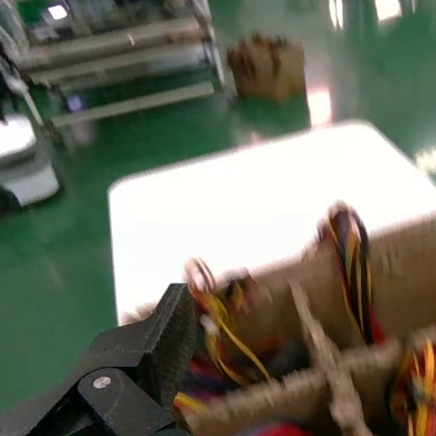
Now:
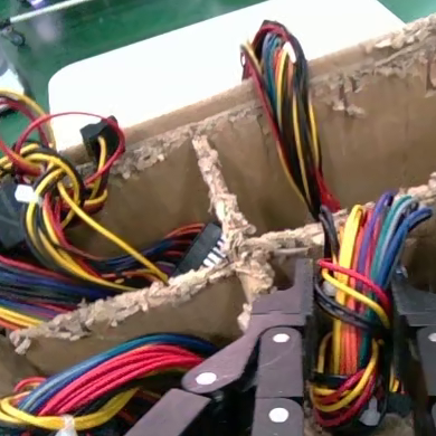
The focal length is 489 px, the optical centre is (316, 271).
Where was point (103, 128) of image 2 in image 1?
[242, 281]
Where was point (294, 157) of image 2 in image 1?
[355, 301]
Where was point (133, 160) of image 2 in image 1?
[252, 298]
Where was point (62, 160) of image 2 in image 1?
[222, 303]
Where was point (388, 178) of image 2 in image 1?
[415, 313]
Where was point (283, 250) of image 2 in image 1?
[360, 369]
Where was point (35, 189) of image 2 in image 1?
[214, 324]
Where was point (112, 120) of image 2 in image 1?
[248, 276]
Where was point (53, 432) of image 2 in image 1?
out of view
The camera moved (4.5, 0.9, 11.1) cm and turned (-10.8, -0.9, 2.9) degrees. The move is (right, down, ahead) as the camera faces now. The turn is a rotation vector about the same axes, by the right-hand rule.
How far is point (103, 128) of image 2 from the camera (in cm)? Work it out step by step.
Match in image 1: (242, 281)
Lens distortion: small
Corrected for the turn = (242, 281) rotated by (10.8, 0.9, -2.9) degrees = (247, 192)
Disparity in x = 247 − 103 = 144 px
Pixels from centre = 247 − 316 = -69 px
Depth = (focal length × move right − pixels from centre × move ahead) / disparity = (489 × 4.5 − (-69) × 11.1) / 144 = (2200.5 − (-765.9)) / 144 = 2966.4 / 144 = 20.6 cm
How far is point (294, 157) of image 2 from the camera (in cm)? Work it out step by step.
Match in image 1: (355, 301)
Lens distortion: small
Corrected for the turn = (355, 301) rotated by (10.8, 0.9, -2.9) degrees = (362, 206)
Disparity in x = 362 − 294 = 68 px
Pixels from centre = 362 − 316 = 46 px
Depth = (focal length × move right − pixels from centre × move ahead) / disparity = (489 × 4.5 − 46 × 11.1) / 68 = (2200.5 − 510.6) / 68 = 1689.9 / 68 = 24.9 cm
